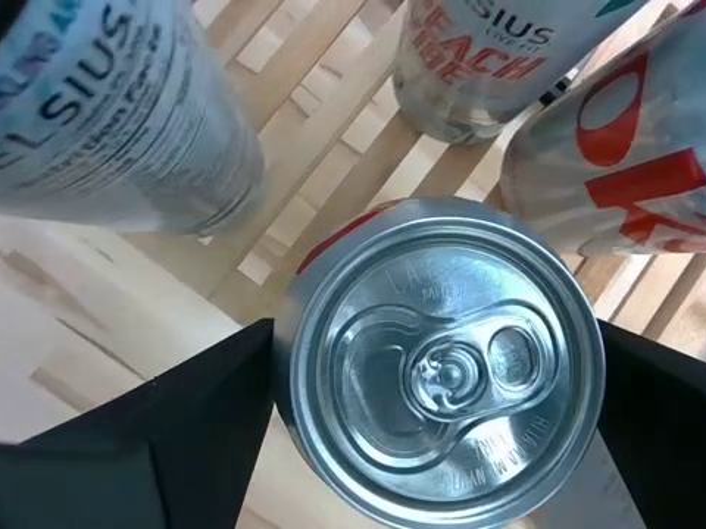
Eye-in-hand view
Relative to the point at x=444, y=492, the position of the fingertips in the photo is higher.
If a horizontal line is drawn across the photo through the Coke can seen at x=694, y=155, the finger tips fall below it.
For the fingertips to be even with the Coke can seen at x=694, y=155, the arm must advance 6 millimeters.
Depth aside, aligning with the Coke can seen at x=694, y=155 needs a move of 53 millimeters to the right and 41 millimeters up.
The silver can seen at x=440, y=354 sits 28 millimeters from the gripper's fingertips.
